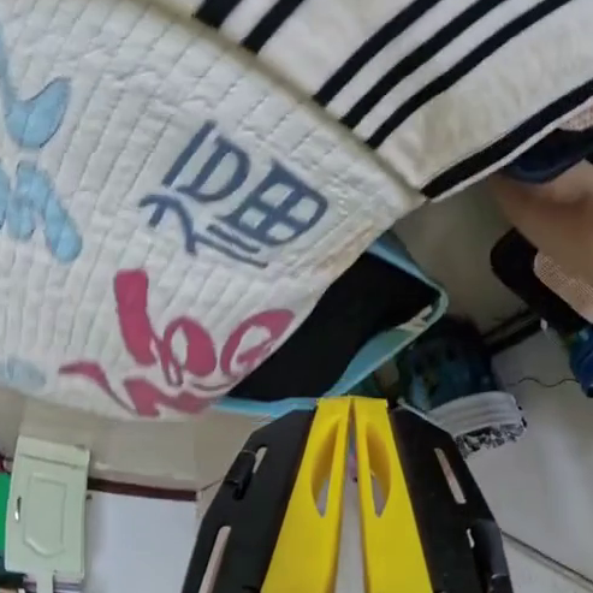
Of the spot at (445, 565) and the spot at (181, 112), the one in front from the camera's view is the spot at (445, 565).
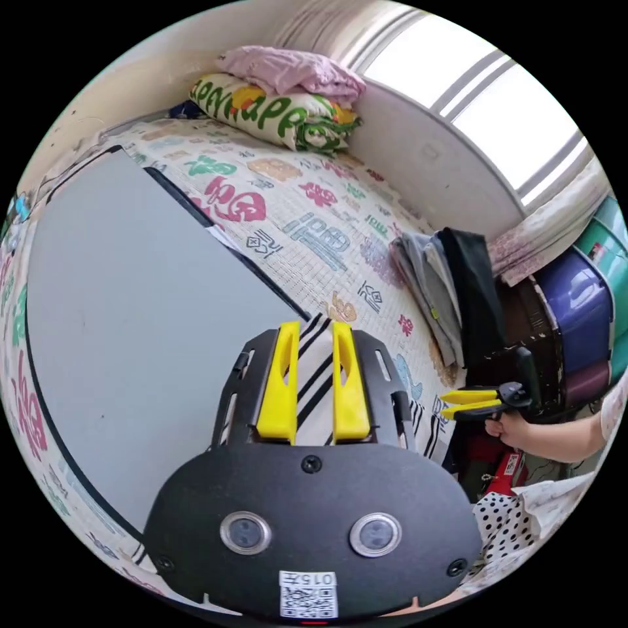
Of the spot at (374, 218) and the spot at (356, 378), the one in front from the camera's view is the spot at (356, 378).
